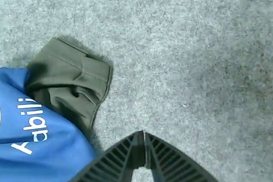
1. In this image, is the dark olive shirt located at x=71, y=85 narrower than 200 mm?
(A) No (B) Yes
B
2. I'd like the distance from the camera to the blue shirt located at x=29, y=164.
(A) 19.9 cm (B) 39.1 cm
A
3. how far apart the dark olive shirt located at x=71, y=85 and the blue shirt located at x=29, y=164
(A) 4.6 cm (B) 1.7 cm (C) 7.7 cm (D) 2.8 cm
C
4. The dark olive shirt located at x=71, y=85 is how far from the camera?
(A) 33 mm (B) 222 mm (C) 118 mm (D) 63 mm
B
